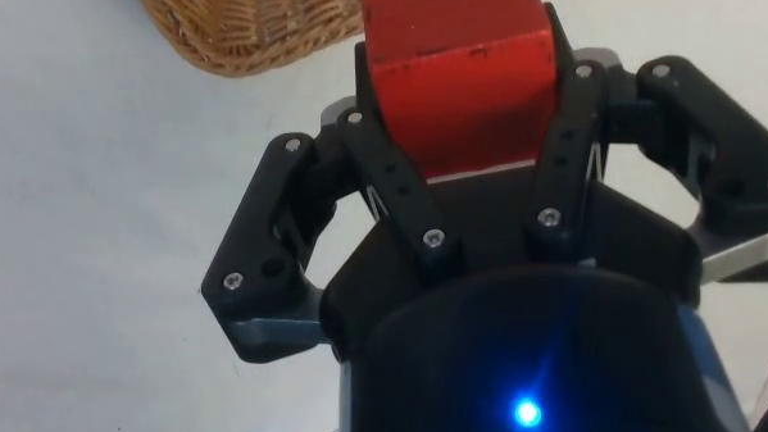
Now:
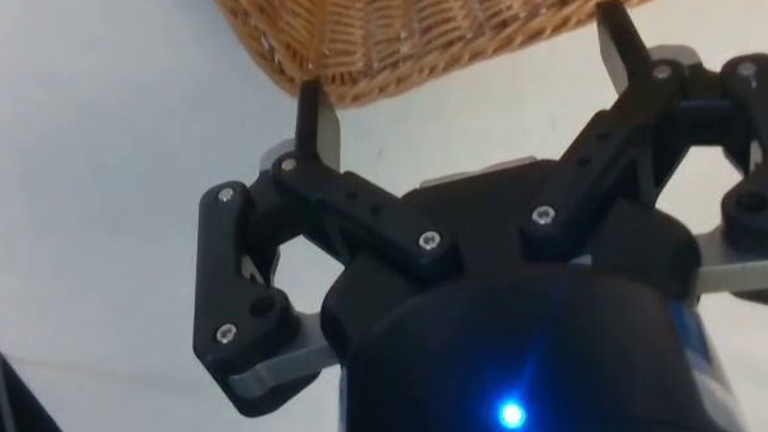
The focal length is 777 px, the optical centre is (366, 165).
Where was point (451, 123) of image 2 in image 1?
[331, 94]
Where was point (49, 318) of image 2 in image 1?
out of view
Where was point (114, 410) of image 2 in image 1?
[10, 383]
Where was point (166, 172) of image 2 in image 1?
[68, 142]
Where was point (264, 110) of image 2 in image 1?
[163, 83]
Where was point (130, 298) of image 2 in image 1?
[29, 267]
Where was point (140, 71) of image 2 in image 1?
[45, 46]
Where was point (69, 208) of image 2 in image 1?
out of view
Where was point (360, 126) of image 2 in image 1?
[255, 93]
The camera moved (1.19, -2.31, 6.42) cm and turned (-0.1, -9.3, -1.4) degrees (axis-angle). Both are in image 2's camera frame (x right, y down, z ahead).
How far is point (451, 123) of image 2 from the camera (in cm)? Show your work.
Same point in image 1: (331, 94)
Lens distortion: small
Corrected for the turn = (331, 94) rotated by (0.1, 9.3, 1.4) degrees = (459, 93)
Parallax in y = 93 - 123 = -30 px
Pixels from centre = 93 - 165 = -72 px
Depth = (focal length * move down - pixels from centre * move ahead) / parallax = (777 * (-2.31) - (-72) * 6.42) / (-30) = (-1794.87 - (-462.24)) / (-30) = -1332.63 / (-30) = 44.4 cm
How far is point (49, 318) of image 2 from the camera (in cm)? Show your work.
Same point in image 1: out of view, so can't triangulate
Depth: about 56.1 cm
